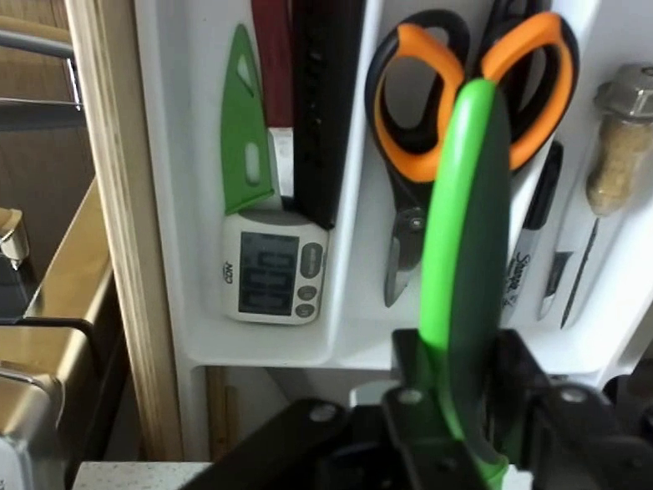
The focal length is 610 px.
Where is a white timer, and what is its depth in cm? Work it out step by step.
Position in the image: (273, 240)
Edge pixels: (222, 263), (324, 270)
Size in pixels = √((324 - 222)² + (270 - 263)²) = 102 px
Physical size ≈ 6.0 cm
Depth = focal length · physical size / size in pixels = 610 · 6.0 / 102 = 35.9 cm
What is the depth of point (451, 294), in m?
0.145
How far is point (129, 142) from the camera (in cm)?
24.7
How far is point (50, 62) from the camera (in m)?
0.581
